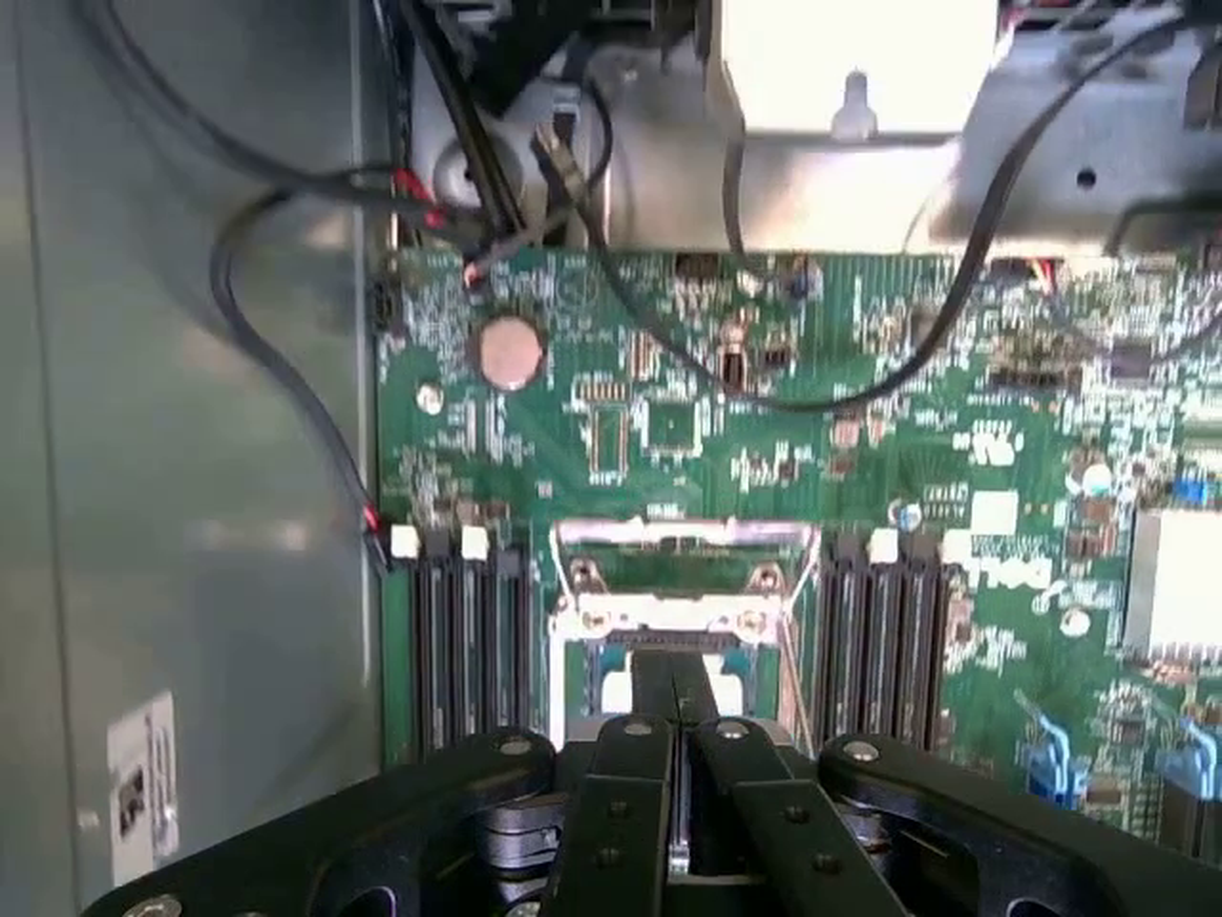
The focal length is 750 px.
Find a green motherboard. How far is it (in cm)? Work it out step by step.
Pixel: (554, 457)
Opposite edges: (399, 537), (1132, 546)
Size in pixels = √((1132 - 399)² + (546 - 537)²) = 733 px
True size ≈ 21.8 cm
Depth = focal length × true size / size in pixels = 750 × 21.8 / 733 = 22.3 cm
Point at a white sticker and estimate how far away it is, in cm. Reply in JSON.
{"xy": [142, 772], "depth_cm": 12.9}
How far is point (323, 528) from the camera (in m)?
0.202
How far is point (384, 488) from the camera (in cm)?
23.4
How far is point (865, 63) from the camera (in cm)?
13.4
